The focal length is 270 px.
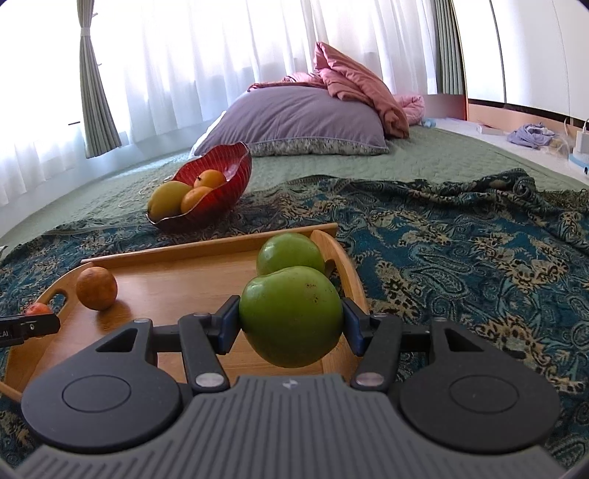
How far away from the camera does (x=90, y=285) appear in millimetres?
230

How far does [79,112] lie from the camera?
1.22 m

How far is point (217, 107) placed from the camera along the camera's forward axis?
4.736ft

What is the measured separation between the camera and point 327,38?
123.8cm

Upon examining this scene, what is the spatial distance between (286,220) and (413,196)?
0.651 ft

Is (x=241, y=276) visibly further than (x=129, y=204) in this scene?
No

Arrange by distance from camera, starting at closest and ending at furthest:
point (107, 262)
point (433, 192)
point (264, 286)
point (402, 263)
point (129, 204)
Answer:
point (264, 286) < point (402, 263) < point (107, 262) < point (433, 192) < point (129, 204)

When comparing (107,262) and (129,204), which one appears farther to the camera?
(129,204)

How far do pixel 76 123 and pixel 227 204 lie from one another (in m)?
1.64

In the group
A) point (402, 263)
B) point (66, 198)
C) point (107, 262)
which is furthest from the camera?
point (66, 198)

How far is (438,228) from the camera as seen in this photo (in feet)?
1.05

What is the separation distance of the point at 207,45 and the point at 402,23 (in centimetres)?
115.4

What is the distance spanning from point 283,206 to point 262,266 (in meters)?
0.21

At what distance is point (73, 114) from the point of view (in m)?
1.18

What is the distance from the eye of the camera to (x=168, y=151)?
1.58m

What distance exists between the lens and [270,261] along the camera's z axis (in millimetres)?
223

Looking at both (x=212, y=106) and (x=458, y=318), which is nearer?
(x=458, y=318)

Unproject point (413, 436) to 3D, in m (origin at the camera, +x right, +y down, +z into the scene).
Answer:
(0.023, 0.037, 0.037)

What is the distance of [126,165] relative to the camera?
159.0 cm

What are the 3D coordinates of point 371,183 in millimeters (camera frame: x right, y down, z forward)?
(130, -85, 433)

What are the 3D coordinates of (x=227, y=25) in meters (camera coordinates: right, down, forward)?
(-0.368, -1.201, 1.204)

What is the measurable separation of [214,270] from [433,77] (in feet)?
5.52

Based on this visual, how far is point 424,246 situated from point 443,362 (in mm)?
246
